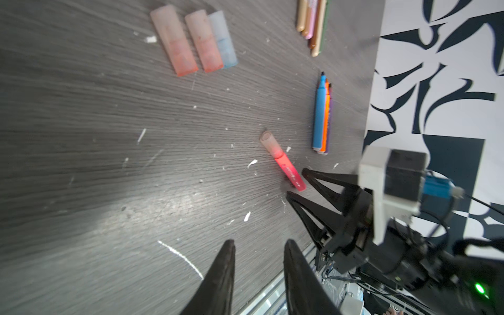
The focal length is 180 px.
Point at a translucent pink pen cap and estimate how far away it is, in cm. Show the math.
Position in the image: (163, 15)
Endpoints: (163, 45), (185, 36)
Apparent span = sqrt((185 - 163)**2 + (45 - 36)**2) = 24 px
Actual span ~ 1.5 cm
Distance from the camera = focal length * actual span / apparent span = 180 * 1.5 / 24 = 11.2 cm
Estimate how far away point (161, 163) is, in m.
0.129
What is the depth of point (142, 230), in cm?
12.6
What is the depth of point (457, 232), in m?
0.540
